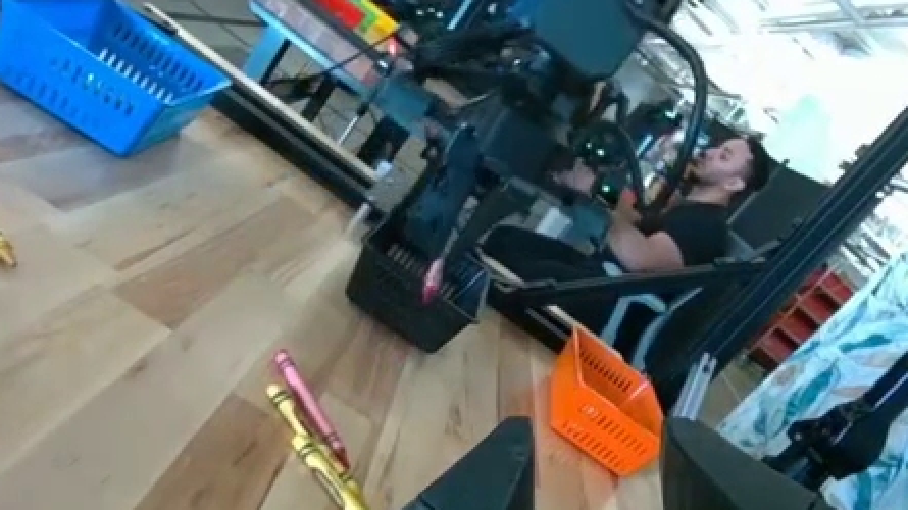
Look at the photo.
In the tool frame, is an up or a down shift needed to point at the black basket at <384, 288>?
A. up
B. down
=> B
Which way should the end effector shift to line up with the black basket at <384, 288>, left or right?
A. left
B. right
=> A
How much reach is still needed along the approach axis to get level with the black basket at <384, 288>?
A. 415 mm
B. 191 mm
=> A
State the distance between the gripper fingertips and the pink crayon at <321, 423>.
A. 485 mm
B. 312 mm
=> B
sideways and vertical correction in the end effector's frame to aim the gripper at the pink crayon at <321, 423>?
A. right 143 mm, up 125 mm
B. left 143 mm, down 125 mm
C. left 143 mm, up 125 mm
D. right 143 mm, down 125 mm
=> B
